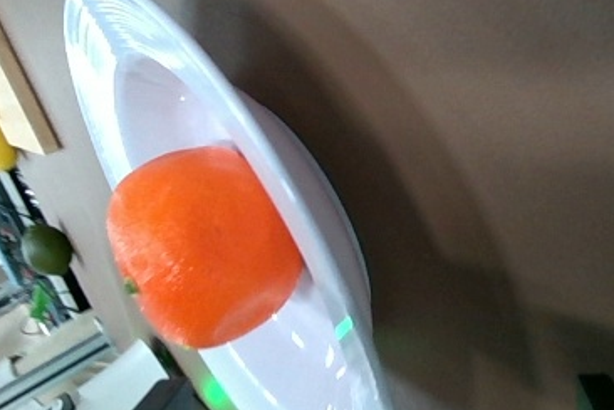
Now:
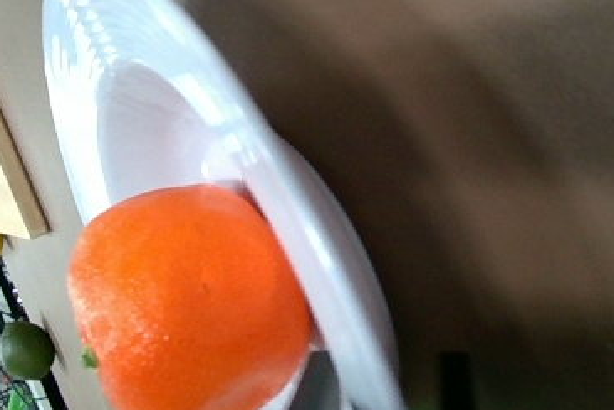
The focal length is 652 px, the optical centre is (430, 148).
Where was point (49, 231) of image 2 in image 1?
[60, 148]
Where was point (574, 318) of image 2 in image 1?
[407, 236]
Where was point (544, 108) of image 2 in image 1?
[378, 106]
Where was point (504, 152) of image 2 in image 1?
[360, 129]
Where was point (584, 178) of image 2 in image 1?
[402, 151]
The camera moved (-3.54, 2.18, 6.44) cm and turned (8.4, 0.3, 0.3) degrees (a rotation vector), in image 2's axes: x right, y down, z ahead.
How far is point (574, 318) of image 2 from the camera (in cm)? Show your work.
Match in image 1: (407, 236)
Lens distortion: small
Corrected for the turn = (407, 236) rotated by (-8.4, -0.3, -0.3) degrees = (404, 336)
Parallax in x = 404 - 574 = -170 px
Pixels from centre = 404 - 430 = -26 px
Depth = (focal length · move right - pixels from centre · move ahead) / parallax = (652 · (-3.54) - (-26) · 6.44) / (-170) = (-2308.08 - (-167.44)) / (-170) = -2140.64 / (-170) = 12.6 cm
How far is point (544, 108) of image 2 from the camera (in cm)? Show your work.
Match in image 1: (378, 106)
Lens distortion: small
Corrected for the turn = (378, 106) rotated by (-8.4, -0.3, -0.3) degrees = (375, 202)
Parallax in x = 375 - 544 = -169 px
Pixels from centre = 375 - 430 = -55 px
Depth = (focal length · move right - pixels from centre · move ahead) / parallax = (652 · (-3.54) - (-55) · 6.44) / (-169) = (-2308.08 - (-354.2)) / (-169) = -1953.88 / (-169) = 11.6 cm
